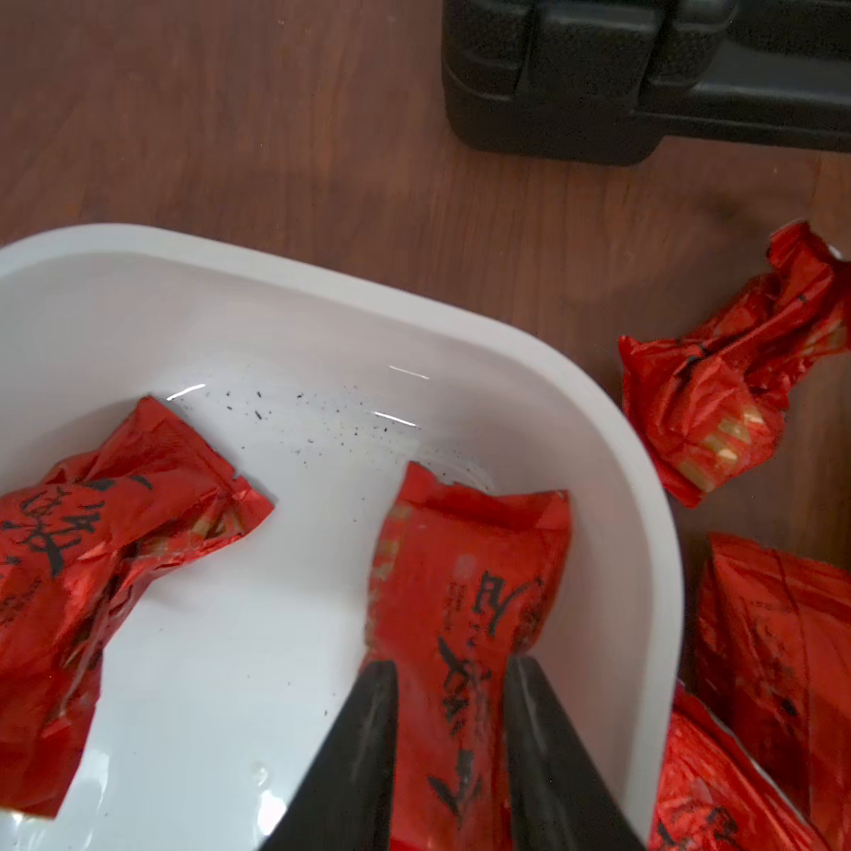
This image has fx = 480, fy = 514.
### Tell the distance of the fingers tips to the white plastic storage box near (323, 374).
Around 9.3 centimeters, I'd say.

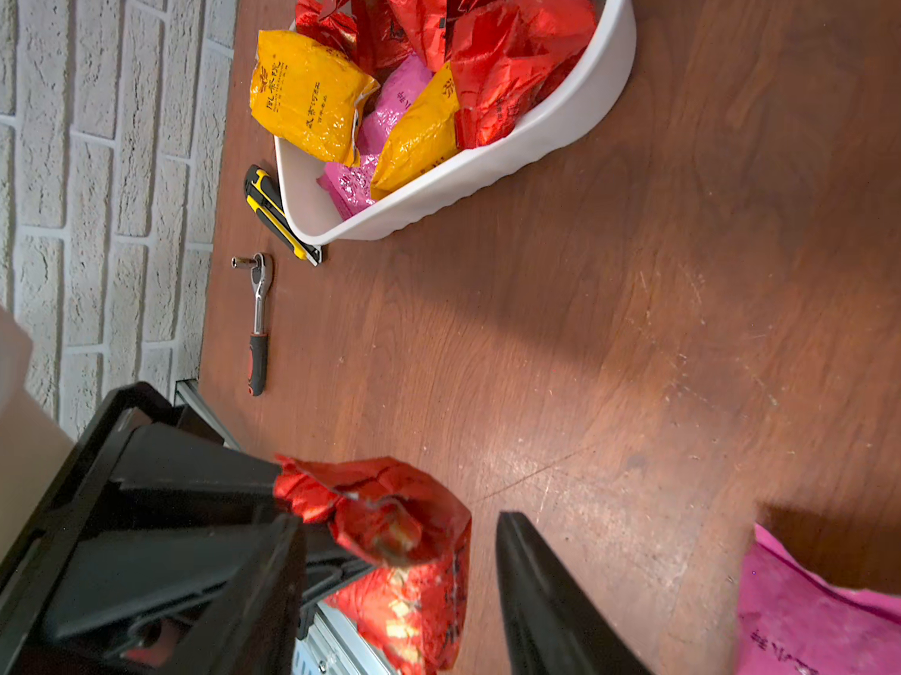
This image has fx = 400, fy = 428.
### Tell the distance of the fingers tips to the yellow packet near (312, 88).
Around 25.6 centimeters, I'd say.

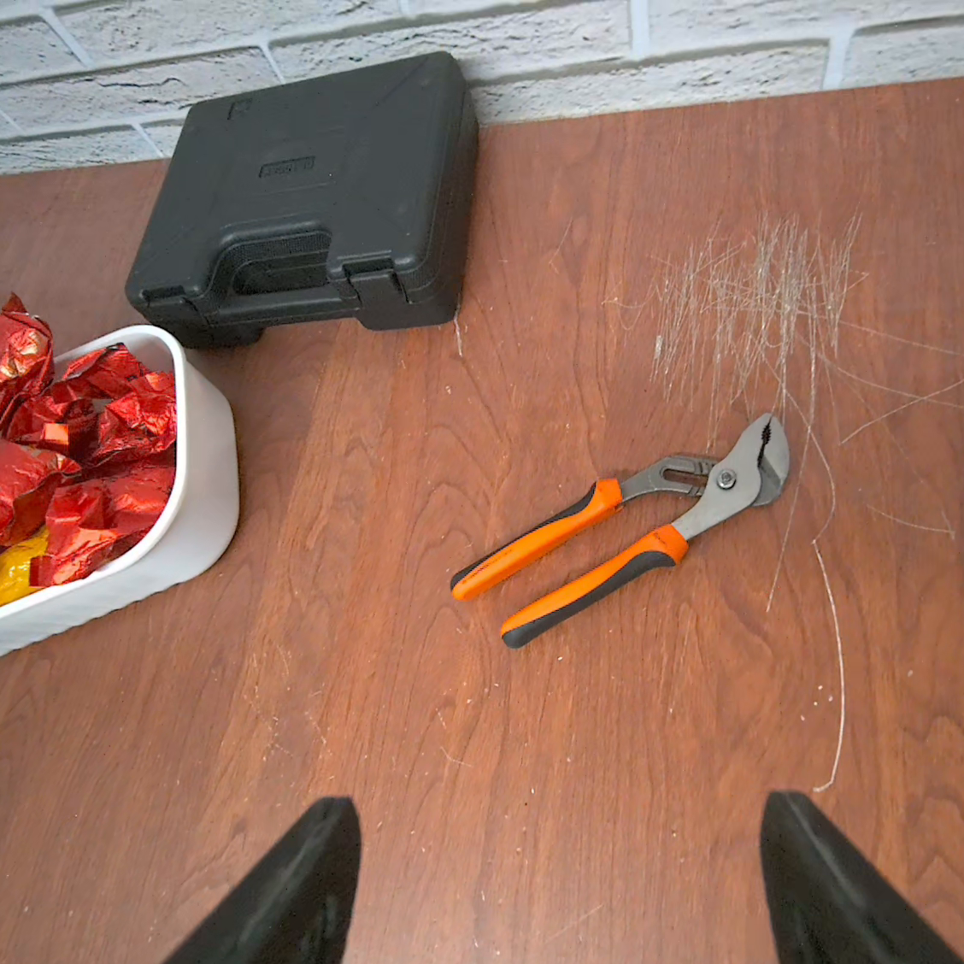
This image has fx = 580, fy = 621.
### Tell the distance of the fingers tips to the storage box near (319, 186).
Around 41.8 centimeters, I'd say.

